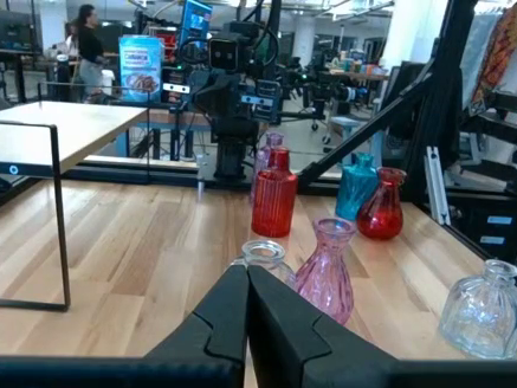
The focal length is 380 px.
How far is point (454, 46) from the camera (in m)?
0.65
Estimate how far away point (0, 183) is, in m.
0.63
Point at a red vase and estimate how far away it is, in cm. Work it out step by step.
Pixel: (380, 214)
Opposite edges: (378, 239), (382, 168)
Size in the image = √((382 − 378)² + (239 − 168)²) = 71 px
Real size ≈ 10.8 cm
Distance from the camera = focal length × real size / size in the image = 380 × 10.8 / 71 = 57.8 cm
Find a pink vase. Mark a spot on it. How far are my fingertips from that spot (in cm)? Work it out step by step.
Where the fingertips would meet: at (251, 283), depth ≈ 11.0 cm
Pink vase: at (324, 288), depth ≈ 34.4 cm
Forward = object depth − fingertip depth = 34.4 − 11.0 = 23.4 cm
Right of the fingertips ≈ 8.8 cm
Down from the fingertips ≈ 4.6 cm
Straight-line distance = √(forward² + right² + down²) = √(23.4² + 8.8² + 4.6²) = 25.4 cm
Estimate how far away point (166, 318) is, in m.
0.38
